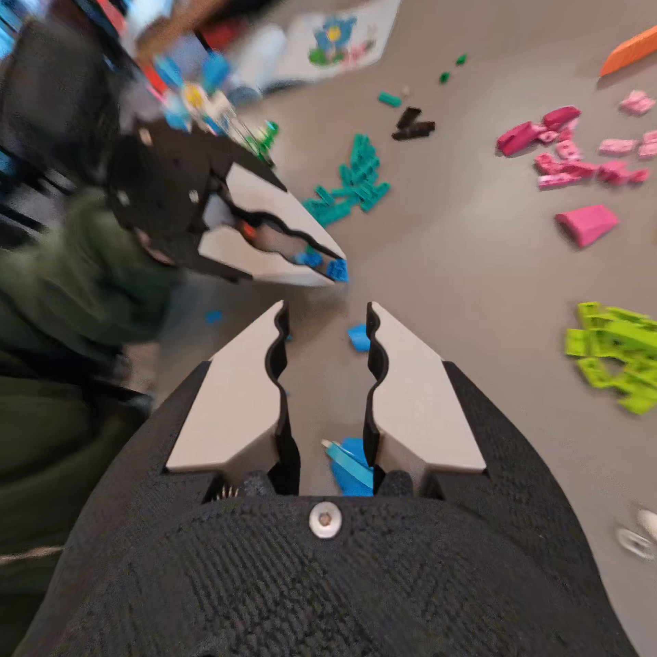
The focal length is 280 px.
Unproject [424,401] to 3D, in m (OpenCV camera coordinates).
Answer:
(0.027, 0.021, 0.079)

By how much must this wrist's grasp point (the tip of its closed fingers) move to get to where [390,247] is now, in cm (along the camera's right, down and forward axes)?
(5.4, -5.6, 8.6)

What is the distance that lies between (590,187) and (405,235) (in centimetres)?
12.4

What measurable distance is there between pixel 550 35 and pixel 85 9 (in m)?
4.84

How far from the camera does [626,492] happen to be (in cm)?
13.4

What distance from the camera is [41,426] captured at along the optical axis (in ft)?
0.87

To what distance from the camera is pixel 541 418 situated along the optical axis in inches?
6.21

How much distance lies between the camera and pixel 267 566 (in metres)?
0.04

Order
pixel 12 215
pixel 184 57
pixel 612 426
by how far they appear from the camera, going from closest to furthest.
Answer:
1. pixel 612 426
2. pixel 184 57
3. pixel 12 215

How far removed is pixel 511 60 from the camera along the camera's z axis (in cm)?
25.3

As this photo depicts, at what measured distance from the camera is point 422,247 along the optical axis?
22.6cm

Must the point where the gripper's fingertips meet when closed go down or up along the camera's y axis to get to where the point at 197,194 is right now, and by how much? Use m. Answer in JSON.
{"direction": "up", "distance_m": 0.077}

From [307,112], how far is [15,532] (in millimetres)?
526

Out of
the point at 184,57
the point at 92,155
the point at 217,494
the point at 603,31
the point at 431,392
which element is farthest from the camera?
the point at 184,57

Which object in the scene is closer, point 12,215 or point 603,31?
point 603,31

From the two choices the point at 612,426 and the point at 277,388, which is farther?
the point at 612,426

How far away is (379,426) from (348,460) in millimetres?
124

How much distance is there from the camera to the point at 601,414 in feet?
0.48

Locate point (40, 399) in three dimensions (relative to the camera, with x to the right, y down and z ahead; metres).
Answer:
(-0.285, 0.070, 0.273)

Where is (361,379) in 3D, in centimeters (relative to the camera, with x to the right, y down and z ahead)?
(2.5, 3.9, 21.1)

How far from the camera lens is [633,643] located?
118mm

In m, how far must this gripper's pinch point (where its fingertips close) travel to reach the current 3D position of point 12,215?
0.97

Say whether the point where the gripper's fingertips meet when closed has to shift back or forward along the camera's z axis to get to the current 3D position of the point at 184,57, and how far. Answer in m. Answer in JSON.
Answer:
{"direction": "forward", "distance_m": 0.433}

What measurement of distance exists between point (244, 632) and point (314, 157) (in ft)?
1.23

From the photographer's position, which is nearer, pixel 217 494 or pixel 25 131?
pixel 217 494

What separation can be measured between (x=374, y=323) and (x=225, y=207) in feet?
0.54

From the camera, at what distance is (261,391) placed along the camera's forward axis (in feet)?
0.27
